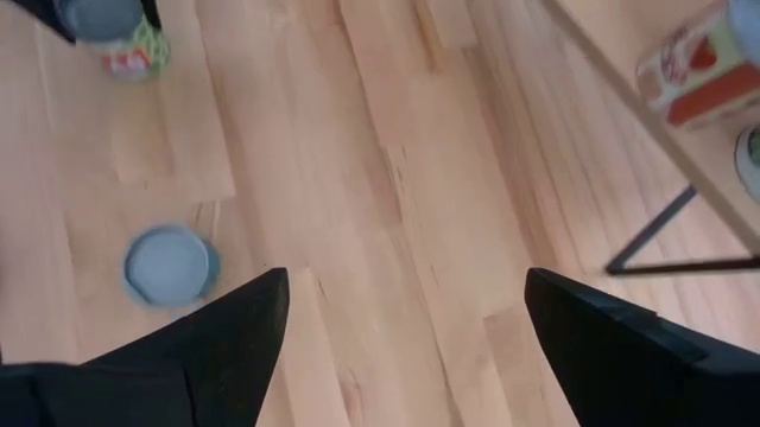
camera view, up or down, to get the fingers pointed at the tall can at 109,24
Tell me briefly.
Up, in the image.
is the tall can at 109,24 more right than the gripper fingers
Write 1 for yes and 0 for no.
0
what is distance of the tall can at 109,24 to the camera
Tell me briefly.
About 0.302 meters from the camera.
